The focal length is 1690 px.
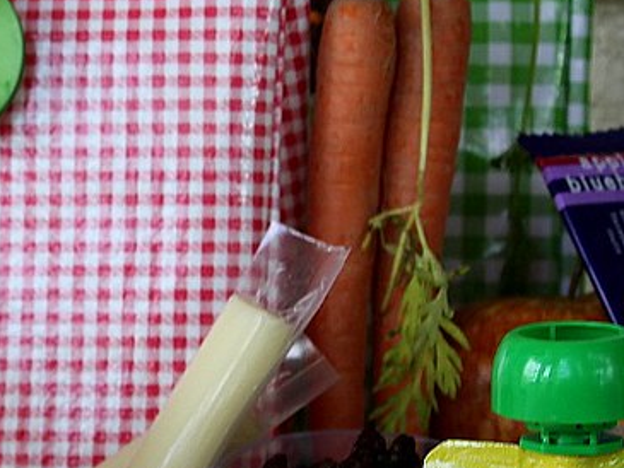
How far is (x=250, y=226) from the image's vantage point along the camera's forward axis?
2.95ft

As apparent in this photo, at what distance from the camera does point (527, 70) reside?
1.05 metres

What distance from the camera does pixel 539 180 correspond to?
3.42 ft

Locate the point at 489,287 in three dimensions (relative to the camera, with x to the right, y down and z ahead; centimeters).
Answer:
(11, 3, 105)

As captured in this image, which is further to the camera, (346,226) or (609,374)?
(346,226)

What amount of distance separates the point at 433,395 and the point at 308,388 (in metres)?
0.06

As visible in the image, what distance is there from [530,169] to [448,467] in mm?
413

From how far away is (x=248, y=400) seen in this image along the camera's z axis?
79 cm

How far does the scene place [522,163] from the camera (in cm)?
100

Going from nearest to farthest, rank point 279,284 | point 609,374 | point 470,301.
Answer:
point 609,374 < point 279,284 < point 470,301

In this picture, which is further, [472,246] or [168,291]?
[472,246]

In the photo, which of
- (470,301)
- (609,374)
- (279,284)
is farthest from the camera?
(470,301)

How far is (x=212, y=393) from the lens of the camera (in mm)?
783

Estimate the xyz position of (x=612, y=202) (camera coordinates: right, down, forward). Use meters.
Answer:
(0.16, -0.02, 0.91)

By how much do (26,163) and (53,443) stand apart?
6.0 inches

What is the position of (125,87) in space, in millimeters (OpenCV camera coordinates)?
(-99, -78, 900)

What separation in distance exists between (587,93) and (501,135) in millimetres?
58

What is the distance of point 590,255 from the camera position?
0.88 meters

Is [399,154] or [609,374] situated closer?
[609,374]

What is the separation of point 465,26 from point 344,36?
69 millimetres

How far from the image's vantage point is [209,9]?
899 mm

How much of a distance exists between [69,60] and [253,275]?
0.53 feet

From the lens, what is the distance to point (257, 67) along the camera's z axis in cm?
90
